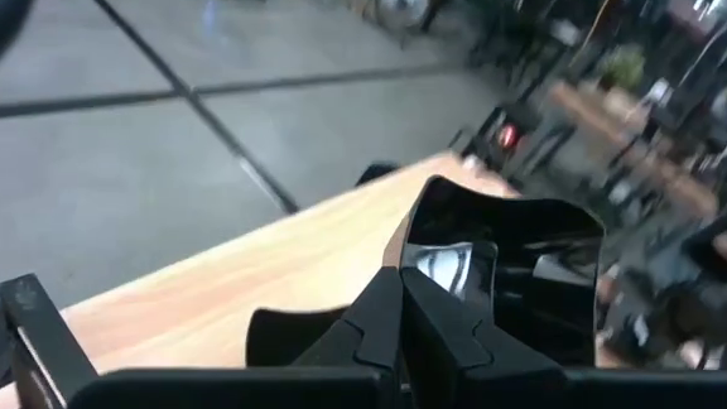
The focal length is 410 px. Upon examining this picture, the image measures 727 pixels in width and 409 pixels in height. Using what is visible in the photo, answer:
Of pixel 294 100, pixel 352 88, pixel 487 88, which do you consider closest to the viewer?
pixel 294 100

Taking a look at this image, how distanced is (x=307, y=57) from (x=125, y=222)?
1.834 metres

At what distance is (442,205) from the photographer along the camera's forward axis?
0.457ft

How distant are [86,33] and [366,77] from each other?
1.691 metres

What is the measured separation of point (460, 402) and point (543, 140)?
1942 millimetres

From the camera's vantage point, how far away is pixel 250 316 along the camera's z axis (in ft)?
0.698

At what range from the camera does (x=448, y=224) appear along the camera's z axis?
141 millimetres

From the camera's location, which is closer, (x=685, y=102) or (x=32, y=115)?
(x=32, y=115)

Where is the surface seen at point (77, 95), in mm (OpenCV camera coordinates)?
(-1103, -421, 1575)

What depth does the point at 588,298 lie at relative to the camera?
0.135 meters

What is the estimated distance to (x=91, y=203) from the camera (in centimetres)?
127.1

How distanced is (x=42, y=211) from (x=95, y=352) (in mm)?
1310

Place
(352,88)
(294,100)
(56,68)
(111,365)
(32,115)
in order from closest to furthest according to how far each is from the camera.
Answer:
(111,365) < (32,115) < (56,68) < (294,100) < (352,88)

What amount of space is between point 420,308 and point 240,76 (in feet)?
7.658

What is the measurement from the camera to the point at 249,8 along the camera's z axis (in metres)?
2.899

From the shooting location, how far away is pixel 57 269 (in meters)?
1.089

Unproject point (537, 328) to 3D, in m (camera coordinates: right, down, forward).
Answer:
(0.058, 0.042, 0.136)

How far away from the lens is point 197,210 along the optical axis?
1.445 meters

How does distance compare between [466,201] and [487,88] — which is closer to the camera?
[466,201]

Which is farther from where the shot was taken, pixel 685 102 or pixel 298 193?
pixel 685 102

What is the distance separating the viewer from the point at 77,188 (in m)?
1.287

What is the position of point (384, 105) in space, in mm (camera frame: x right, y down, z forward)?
(138, -661, 2758)

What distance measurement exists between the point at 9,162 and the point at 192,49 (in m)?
1.179
